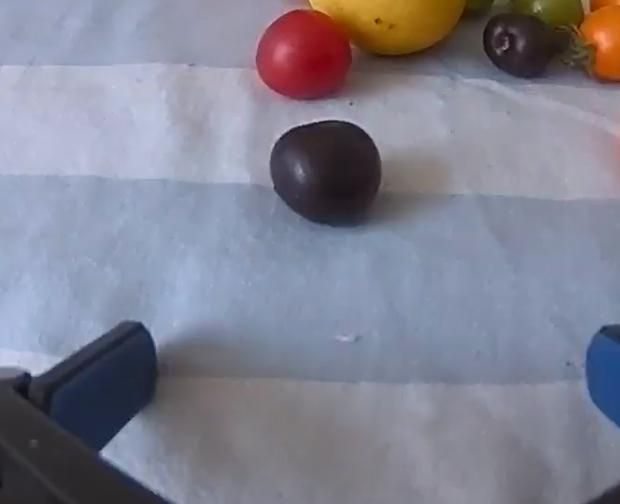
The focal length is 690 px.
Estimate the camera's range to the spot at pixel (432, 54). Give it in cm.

24.3 cm

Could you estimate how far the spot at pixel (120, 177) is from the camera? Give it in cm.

19.6 cm

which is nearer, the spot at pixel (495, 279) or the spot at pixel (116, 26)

the spot at pixel (495, 279)

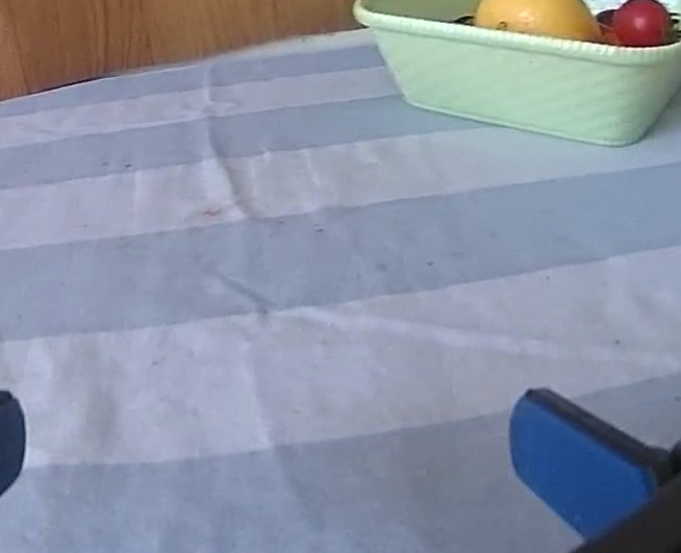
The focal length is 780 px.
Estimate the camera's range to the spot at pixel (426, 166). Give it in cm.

33.5 cm

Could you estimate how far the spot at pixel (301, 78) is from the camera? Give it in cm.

45.2 cm

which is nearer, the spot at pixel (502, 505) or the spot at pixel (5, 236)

the spot at pixel (502, 505)

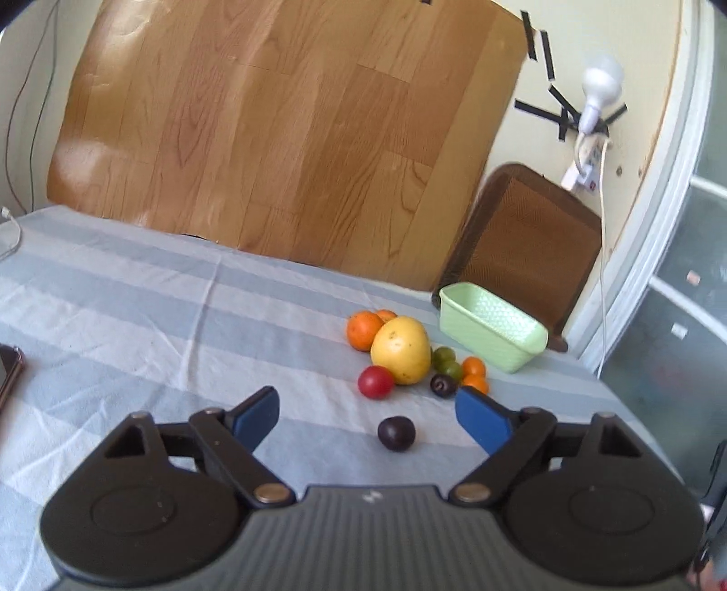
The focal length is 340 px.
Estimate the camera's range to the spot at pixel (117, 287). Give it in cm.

26.9 cm

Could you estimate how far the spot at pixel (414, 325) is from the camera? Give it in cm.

30.9 cm

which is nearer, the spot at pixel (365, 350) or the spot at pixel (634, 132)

the spot at pixel (365, 350)

